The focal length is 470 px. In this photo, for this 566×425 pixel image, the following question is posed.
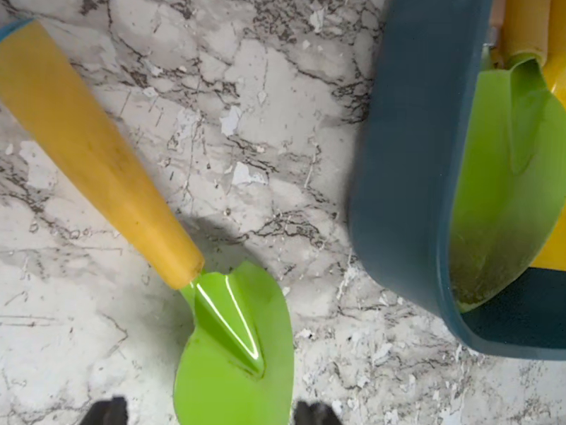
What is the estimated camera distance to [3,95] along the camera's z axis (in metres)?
0.134

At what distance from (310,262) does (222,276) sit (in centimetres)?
7.5

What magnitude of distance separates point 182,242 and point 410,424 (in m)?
0.207

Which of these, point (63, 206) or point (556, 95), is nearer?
point (63, 206)

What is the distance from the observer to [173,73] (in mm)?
188

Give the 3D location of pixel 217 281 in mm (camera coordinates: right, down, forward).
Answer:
(-26, 24, 180)

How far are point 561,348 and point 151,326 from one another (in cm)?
19.5

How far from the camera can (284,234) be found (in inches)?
9.25

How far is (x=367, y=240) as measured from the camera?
23.7 cm

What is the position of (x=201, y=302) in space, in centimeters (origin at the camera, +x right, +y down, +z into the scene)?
(-3.2, 3.1, 17.9)

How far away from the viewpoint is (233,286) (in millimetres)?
184

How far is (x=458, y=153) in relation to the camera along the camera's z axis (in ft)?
0.642

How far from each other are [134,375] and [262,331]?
0.057 metres

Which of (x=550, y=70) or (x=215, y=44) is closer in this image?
(x=215, y=44)

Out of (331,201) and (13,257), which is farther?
(331,201)

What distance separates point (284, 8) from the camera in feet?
0.705

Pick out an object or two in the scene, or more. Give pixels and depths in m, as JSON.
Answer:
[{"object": "storage box", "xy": [404, 134], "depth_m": 0.219}]

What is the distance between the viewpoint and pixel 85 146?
5.76 inches
